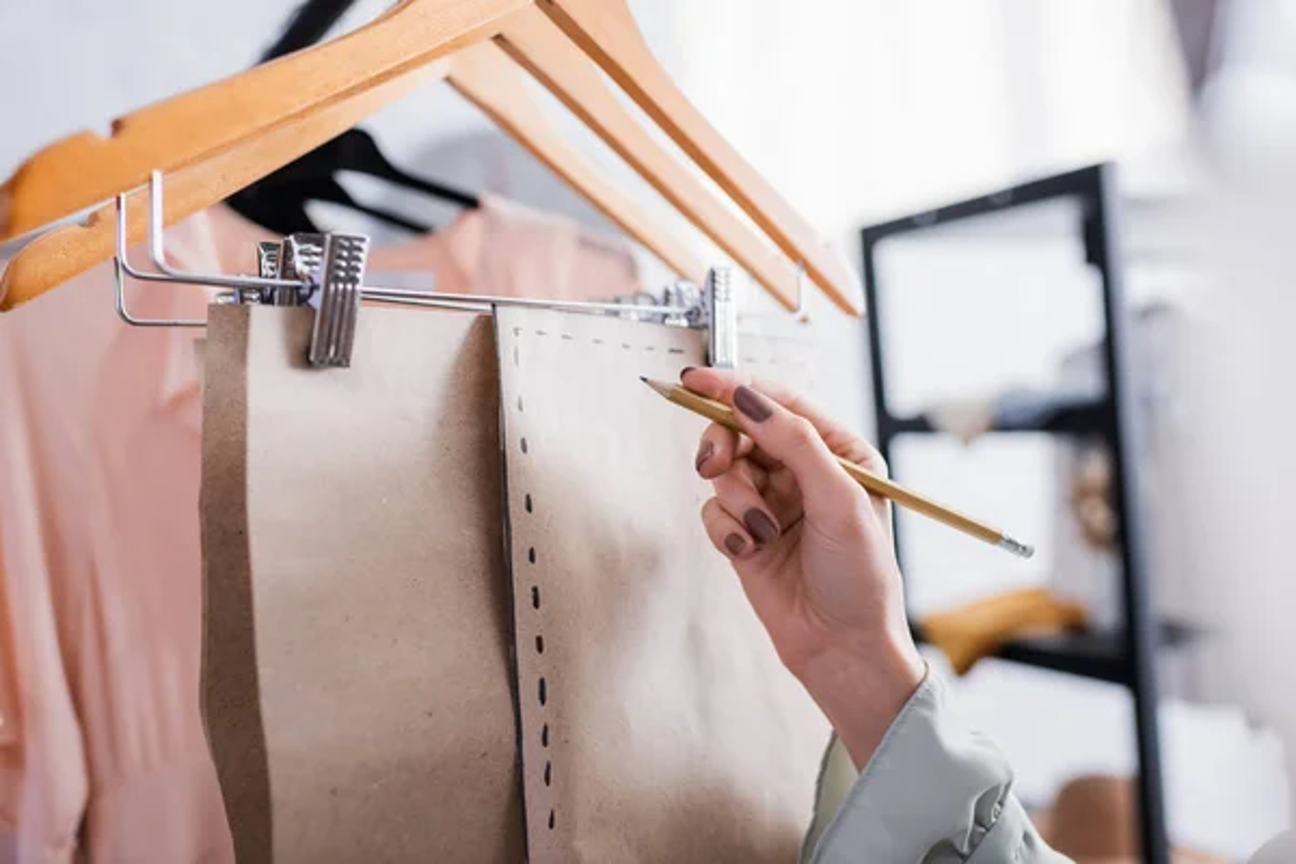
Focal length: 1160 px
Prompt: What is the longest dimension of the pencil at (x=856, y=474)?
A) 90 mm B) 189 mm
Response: B

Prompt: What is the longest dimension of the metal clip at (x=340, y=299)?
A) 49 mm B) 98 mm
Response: A

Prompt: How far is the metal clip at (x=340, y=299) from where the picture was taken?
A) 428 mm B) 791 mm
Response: A

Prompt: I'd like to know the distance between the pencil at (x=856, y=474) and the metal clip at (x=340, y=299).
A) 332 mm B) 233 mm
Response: B

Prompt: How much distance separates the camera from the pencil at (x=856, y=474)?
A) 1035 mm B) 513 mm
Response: B

